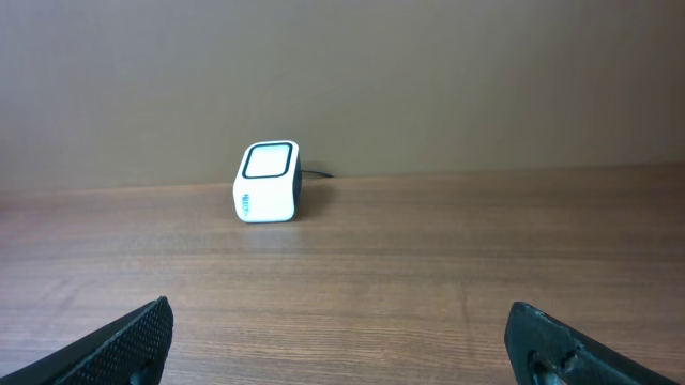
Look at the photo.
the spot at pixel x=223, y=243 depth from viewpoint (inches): 19.0
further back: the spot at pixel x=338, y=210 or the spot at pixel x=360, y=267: spot at pixel x=338, y=210
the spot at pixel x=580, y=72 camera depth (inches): 20.5
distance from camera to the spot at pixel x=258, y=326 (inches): 13.3
